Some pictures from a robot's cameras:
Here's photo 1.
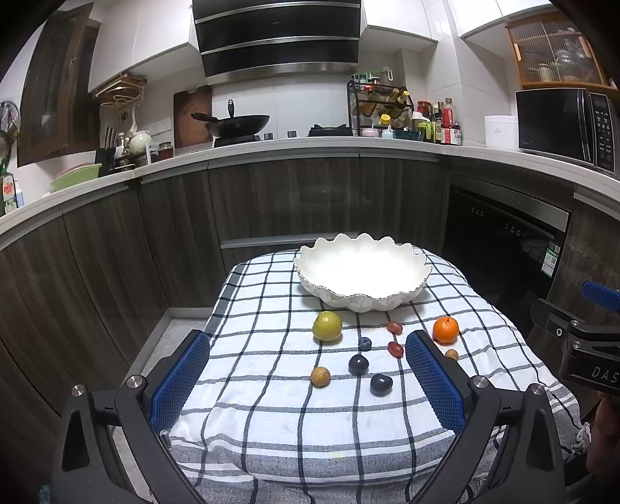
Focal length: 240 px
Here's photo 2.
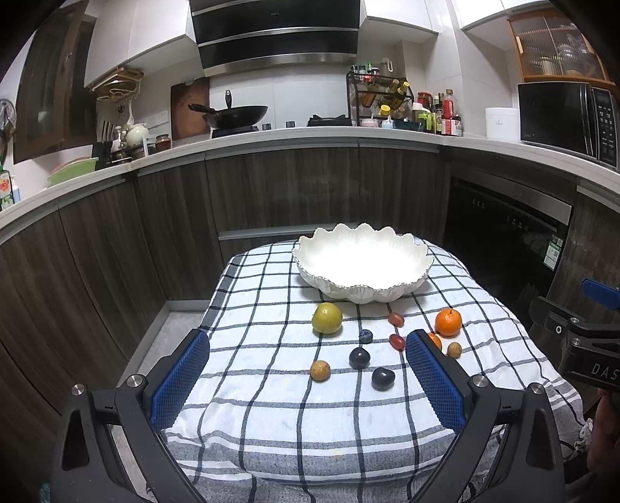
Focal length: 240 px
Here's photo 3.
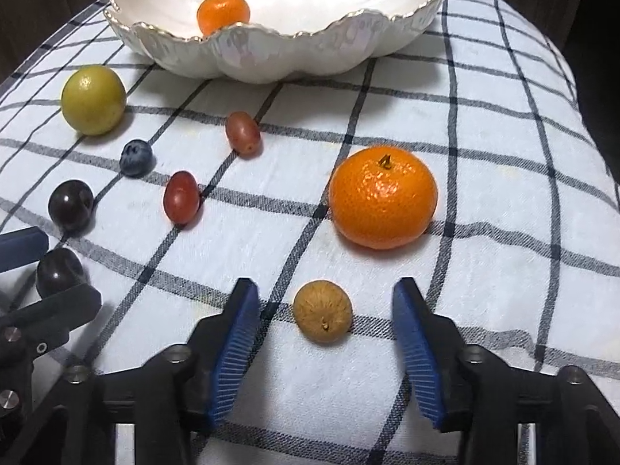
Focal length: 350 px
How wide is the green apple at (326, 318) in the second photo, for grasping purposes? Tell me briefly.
The green apple at (326, 318) in the second photo measures 0.046 metres across.

